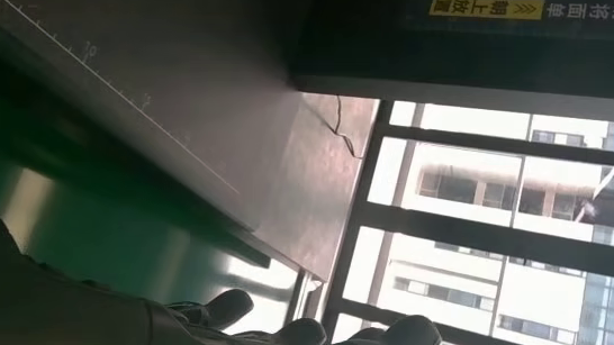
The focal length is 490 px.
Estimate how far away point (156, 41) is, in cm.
24.7
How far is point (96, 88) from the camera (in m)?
0.217
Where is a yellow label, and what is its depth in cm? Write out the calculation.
Location: (451, 5)
Edge pixels: (431, 5), (542, 9)
Span in the image = √((542 − 431)² + (9 − 5)²) = 111 px
Real span ≈ 7.7 cm
Distance = focal length × real span / span in the image = 490 × 7.7 / 111 = 34.0 cm
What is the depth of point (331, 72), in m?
0.378
